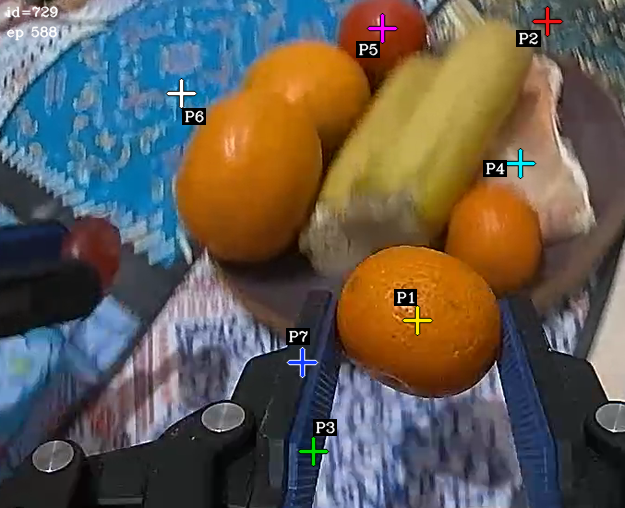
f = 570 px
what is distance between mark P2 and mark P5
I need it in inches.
about 4.7 in
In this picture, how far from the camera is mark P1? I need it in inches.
about 4.1 in
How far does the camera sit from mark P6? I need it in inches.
about 13.4 in
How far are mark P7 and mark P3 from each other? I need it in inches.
about 0.6 in
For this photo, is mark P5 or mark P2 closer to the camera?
mark P5
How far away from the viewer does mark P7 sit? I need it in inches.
about 3.9 in
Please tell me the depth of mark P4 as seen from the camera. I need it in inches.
about 8.2 in
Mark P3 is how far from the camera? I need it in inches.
about 3.5 in
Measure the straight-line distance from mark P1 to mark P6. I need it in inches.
about 11.1 in
